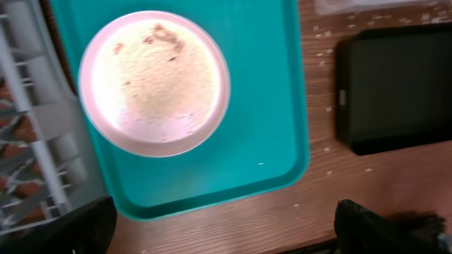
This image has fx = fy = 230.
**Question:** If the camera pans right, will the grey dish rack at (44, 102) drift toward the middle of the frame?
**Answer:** no

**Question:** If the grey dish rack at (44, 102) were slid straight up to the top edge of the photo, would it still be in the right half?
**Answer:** no

